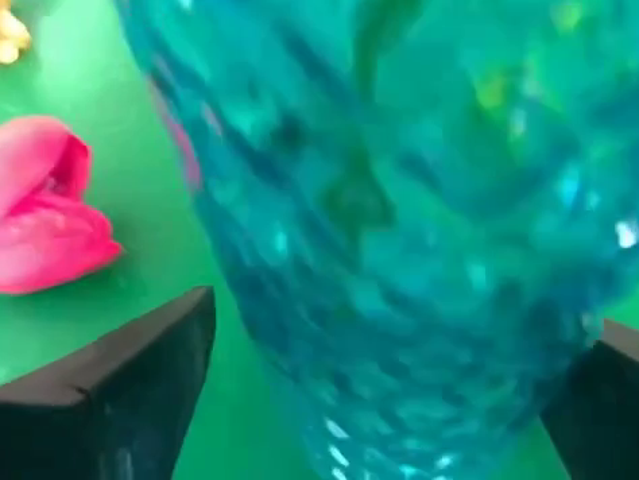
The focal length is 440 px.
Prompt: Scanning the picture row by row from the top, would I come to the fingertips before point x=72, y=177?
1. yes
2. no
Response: 2

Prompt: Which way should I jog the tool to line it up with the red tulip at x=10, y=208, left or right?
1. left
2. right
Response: 1

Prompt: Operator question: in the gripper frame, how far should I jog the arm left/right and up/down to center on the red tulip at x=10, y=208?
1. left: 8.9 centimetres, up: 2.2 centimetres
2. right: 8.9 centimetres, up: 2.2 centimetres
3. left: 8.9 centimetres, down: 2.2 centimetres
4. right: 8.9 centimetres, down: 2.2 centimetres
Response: 1

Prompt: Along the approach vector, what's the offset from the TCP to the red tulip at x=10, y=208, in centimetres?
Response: 1.2 centimetres

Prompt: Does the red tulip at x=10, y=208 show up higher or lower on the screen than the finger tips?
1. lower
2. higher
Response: 2

